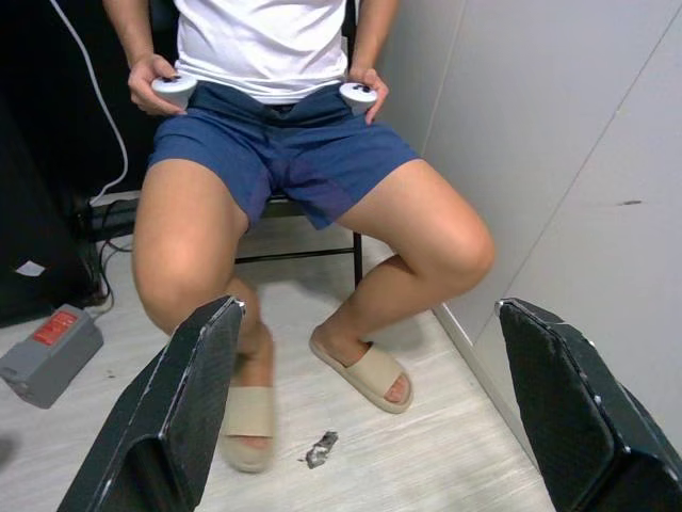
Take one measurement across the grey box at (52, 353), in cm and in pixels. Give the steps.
True span ≈ 12.0 cm
Edges: (32, 333), (75, 376)
Apparent span = √((75 − 32)² + (376 − 333)²) = 61 px
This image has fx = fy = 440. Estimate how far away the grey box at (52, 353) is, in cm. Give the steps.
Depth = focal length × true span ÷ apparent span = 440 × 12.0 ÷ 61 = 86.6 cm
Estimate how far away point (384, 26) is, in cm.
83.5
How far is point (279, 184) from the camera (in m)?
0.769
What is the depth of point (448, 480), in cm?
84.9
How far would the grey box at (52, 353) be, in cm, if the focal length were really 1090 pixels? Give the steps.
Depth = focal length × true span ÷ apparent span = 1090 × 12.0 ÷ 61 = 214.4 cm
